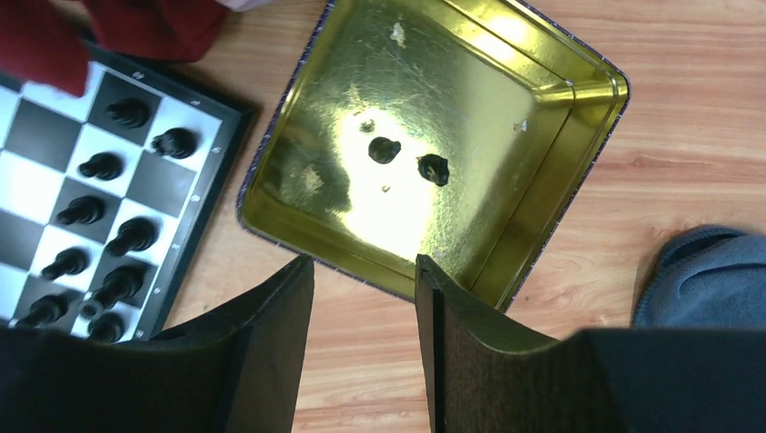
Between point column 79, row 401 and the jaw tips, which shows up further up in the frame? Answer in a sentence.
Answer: The jaw tips are further up in the frame.
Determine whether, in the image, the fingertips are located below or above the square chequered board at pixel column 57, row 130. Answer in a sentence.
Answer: The fingertips appear below the square chequered board at pixel column 57, row 130 in the image.
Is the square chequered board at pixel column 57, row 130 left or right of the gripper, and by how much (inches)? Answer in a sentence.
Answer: The sideways correction needed to align the end effector with the square chequered board at pixel column 57, row 130 is 6.7 inches to the left.
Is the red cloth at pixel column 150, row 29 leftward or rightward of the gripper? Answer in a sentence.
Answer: Aligning the TCP with the red cloth at pixel column 150, row 29 requires a shift to the left.
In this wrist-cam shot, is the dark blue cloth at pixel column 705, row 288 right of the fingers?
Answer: yes
